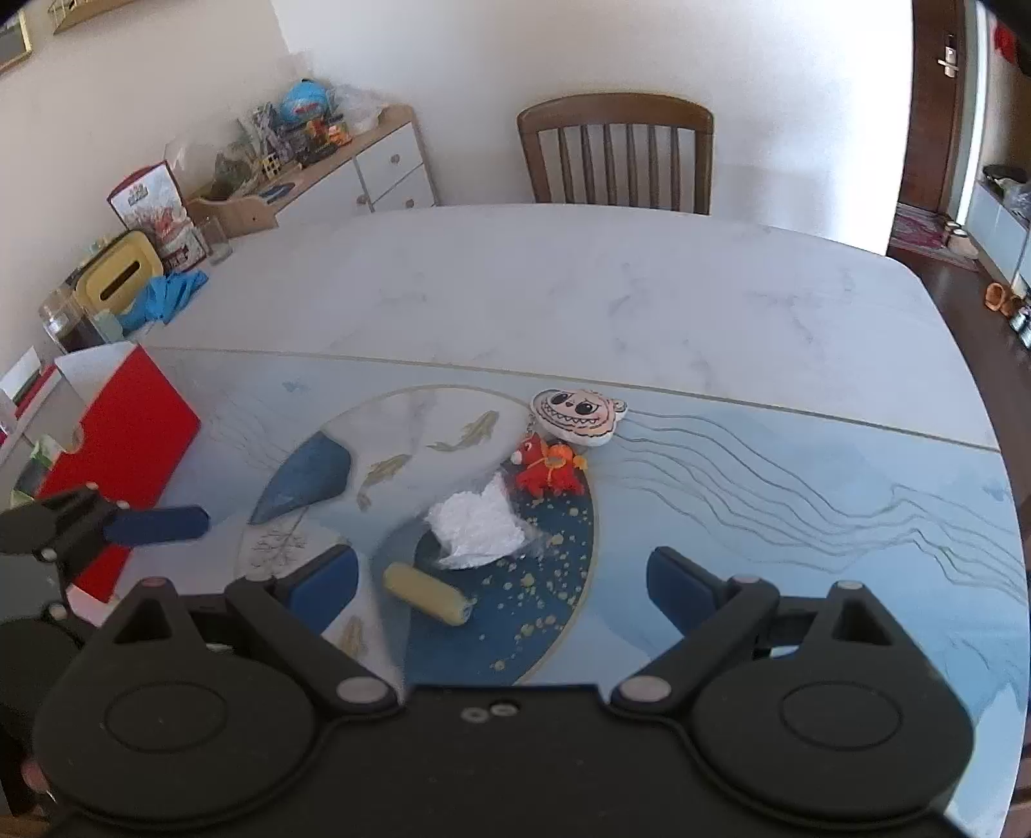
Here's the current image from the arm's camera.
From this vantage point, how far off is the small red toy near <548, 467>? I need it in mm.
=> Depth: 280 mm.
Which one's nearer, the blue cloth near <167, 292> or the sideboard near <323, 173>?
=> It's the blue cloth.
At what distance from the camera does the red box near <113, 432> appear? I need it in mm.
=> Approximately 306 mm.
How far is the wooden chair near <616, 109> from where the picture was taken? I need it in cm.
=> The wooden chair near <616, 109> sits about 86.9 cm away.
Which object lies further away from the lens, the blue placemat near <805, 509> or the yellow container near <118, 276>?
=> The yellow container is the farther one.
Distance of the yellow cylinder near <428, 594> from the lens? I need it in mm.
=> About 238 mm from the camera.
